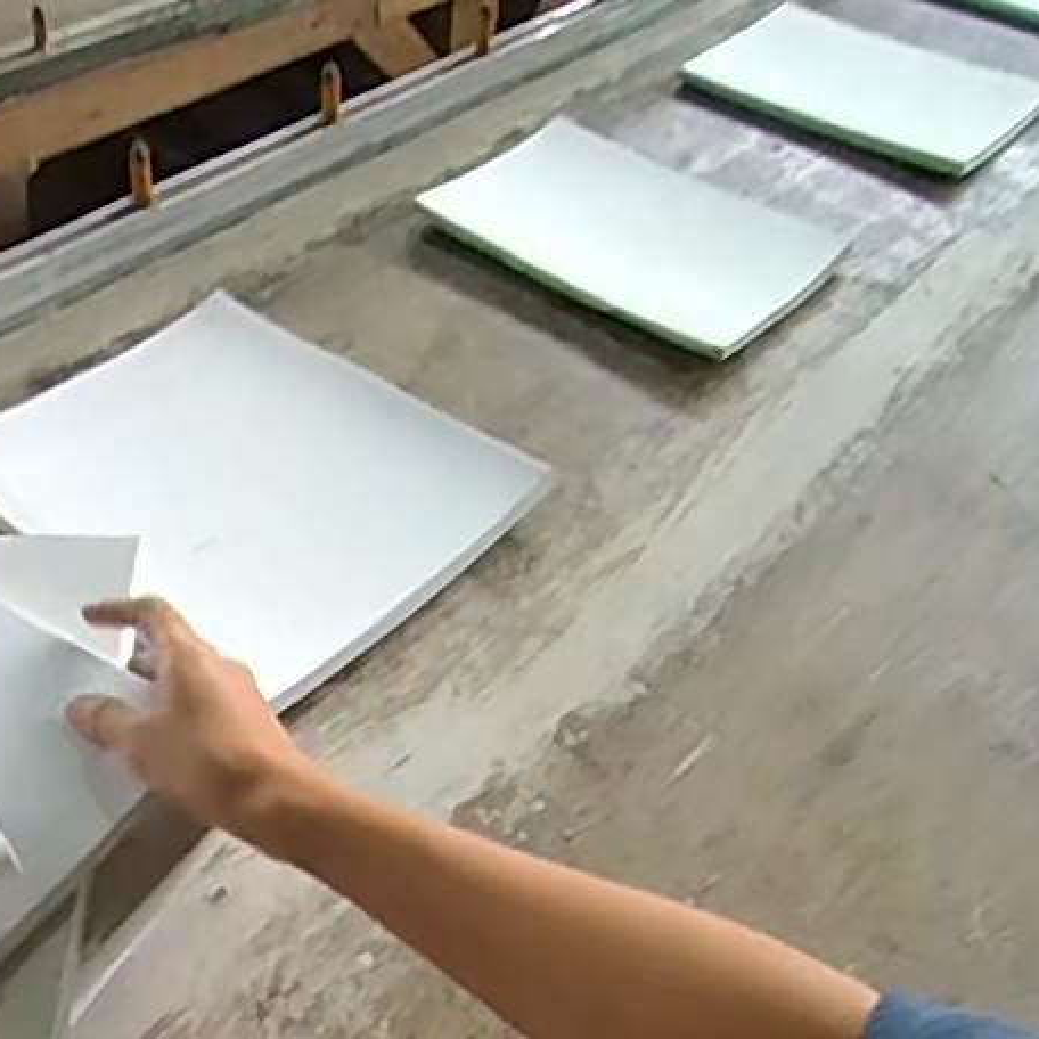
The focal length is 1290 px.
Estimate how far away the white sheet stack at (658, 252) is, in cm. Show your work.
Endpoints: (416, 197), (846, 247)
True size ≈ 31.8 cm
Size in the image = √((846 − 416)² + (247 − 197)²) = 433 px
Depth = focal length × true size ÷ size in the image = 1290 × 31.8 ÷ 433 = 94.7 cm
